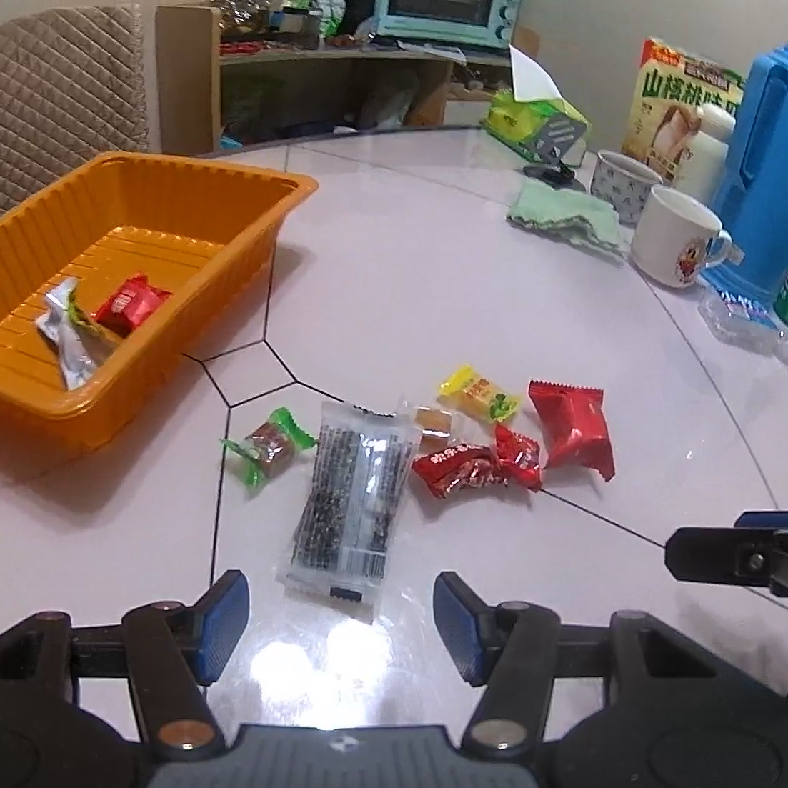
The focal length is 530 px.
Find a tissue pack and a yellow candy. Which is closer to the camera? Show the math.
Tissue pack: pixel (536, 115), depth ≈ 58.8 cm
Yellow candy: pixel (482, 394), depth ≈ 30.9 cm
Depths: 30.9 < 58.8
Answer: yellow candy
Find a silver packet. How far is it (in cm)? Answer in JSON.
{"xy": [68, 335], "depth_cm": 29.4}
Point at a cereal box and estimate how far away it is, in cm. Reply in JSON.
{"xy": [681, 93], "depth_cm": 48.6}
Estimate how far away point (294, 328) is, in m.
0.353
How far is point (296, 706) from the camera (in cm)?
20.6
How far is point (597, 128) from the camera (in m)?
1.057
